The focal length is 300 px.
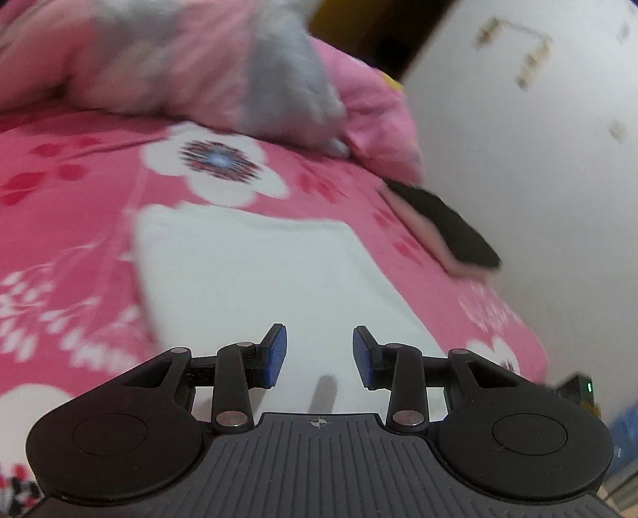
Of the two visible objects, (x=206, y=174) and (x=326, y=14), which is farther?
(x=326, y=14)

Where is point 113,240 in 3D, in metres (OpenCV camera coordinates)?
(-0.183, -0.018, 0.223)

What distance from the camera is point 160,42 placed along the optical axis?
0.960 ft

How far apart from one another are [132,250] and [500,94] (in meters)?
1.761

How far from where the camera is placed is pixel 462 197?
143.2 centimetres

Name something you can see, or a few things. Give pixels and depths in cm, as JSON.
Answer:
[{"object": "white garment", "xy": [247, 271], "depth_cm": 23.9}, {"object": "pink floral bedspread", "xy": [80, 247], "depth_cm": 19.6}]

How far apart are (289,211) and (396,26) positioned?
8.446 feet

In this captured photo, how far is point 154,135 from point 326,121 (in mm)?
351

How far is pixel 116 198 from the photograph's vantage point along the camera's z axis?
26.2cm

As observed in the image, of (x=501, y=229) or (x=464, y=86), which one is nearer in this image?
(x=501, y=229)

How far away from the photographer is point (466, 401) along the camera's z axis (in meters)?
0.063

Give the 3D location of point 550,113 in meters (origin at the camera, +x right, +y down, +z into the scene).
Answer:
(1.123, -0.710, 0.983)

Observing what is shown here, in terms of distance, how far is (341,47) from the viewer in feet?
5.984

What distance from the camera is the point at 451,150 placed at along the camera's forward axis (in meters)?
1.497

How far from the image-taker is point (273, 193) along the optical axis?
1.461ft

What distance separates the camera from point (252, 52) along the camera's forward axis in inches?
17.15

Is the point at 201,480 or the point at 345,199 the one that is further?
the point at 345,199

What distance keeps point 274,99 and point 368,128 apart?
1.102 feet
